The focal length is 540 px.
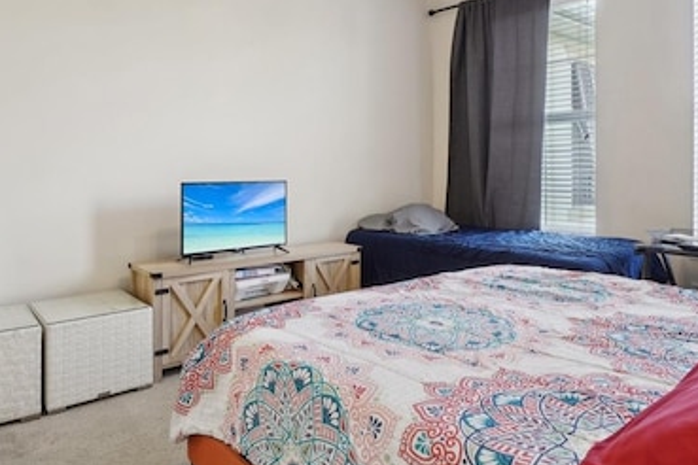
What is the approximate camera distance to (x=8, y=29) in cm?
268

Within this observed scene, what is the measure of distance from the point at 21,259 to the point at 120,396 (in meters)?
0.89

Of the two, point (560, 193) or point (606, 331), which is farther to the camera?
point (560, 193)

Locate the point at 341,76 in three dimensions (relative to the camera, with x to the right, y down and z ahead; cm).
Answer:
(-6, -125, 417)

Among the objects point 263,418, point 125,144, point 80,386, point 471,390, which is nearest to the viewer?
point 471,390

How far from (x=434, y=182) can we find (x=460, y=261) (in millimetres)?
1481

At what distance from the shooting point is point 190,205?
10.3 feet

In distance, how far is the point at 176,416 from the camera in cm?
175

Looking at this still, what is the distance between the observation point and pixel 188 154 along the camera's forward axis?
3394mm

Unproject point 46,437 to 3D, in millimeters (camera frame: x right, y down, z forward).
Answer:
(-1269, 845, 2363)

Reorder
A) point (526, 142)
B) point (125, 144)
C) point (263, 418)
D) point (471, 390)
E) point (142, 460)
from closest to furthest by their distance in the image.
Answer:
point (471, 390) → point (263, 418) → point (142, 460) → point (125, 144) → point (526, 142)

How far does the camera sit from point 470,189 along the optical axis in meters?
4.46

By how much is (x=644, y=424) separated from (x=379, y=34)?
4028mm

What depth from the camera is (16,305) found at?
283 centimetres

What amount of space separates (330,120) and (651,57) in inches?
88.3

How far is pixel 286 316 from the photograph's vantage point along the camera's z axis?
179cm

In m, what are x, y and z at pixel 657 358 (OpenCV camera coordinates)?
(0.76, 0.30, 1.38)

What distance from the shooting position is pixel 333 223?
167 inches

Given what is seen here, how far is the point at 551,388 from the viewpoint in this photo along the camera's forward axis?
3.95ft

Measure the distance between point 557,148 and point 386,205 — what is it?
1421mm

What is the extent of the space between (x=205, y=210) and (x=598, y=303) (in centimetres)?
218

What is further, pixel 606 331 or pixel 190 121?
pixel 190 121

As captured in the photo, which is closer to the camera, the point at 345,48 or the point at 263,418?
the point at 263,418
